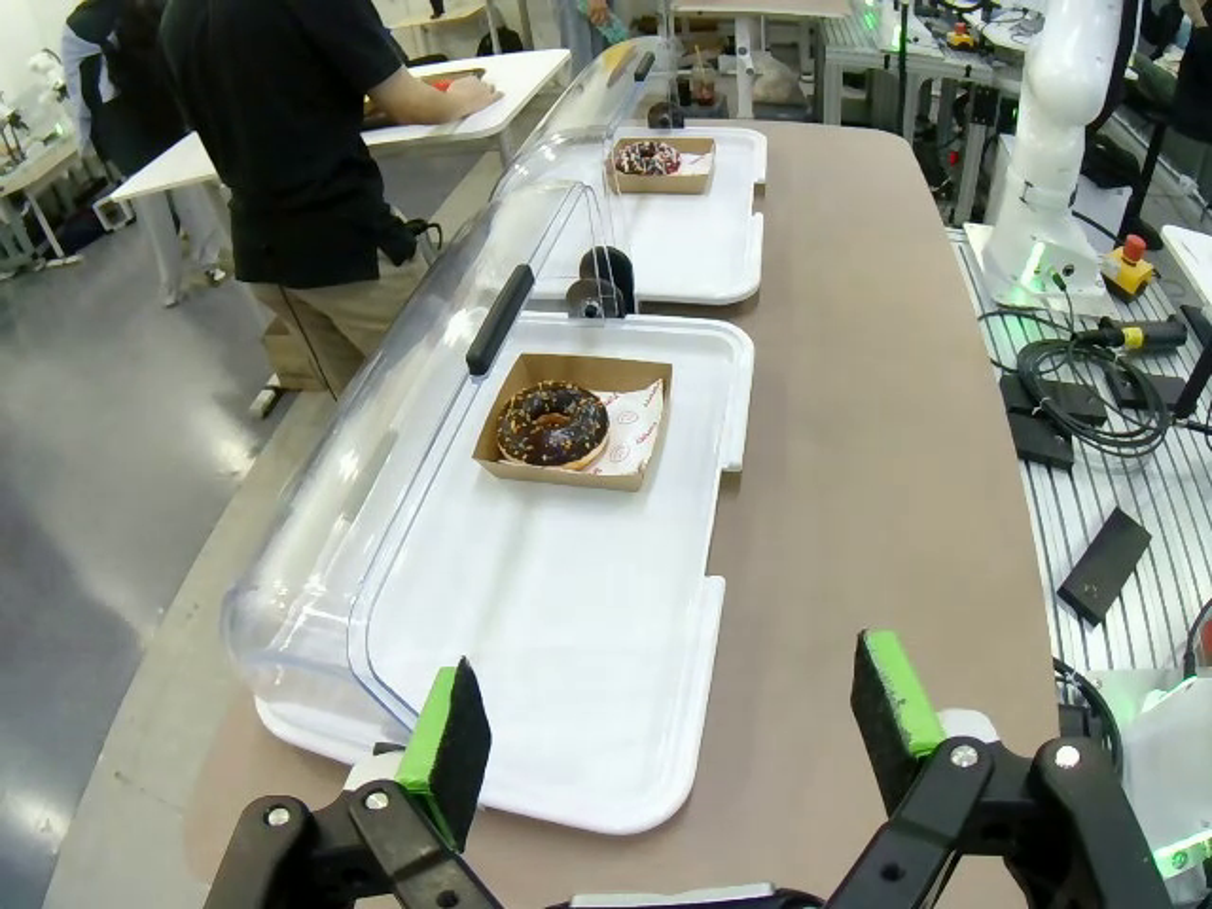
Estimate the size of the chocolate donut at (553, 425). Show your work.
Actual size ≈ 9.1 cm
Edge pixels: (498, 418), (606, 429)
Apparent size = √((606 - 498)² + (429 - 418)²) = 109 px
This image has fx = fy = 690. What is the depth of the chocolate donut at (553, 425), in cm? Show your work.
Depth = focal length · actual size / apparent size = 690 · 9.1 / 109 = 57.6 cm
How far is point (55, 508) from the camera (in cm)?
182.9
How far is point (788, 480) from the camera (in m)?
0.537
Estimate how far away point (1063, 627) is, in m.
0.559
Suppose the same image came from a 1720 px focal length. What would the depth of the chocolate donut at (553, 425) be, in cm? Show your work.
Depth = focal length · actual size / apparent size = 1720 · 9.1 / 109 = 143.6 cm
